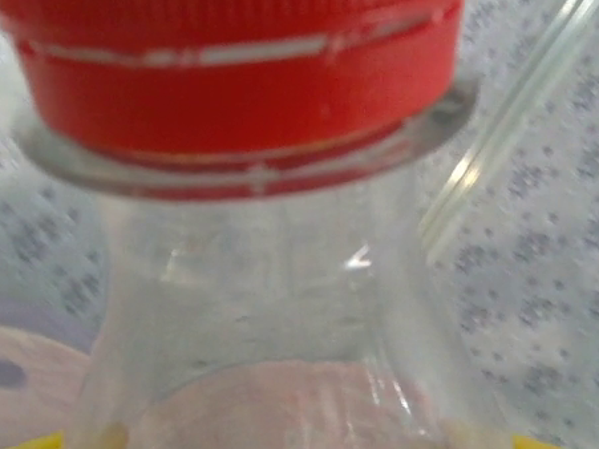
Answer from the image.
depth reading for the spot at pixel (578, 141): 67.2 cm.
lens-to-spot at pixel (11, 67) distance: 35.3 cm.
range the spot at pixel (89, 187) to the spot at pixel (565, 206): 56.7 cm.
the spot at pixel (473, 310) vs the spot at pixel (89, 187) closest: The spot at pixel (89, 187).
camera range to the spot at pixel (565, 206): 67.8 cm.
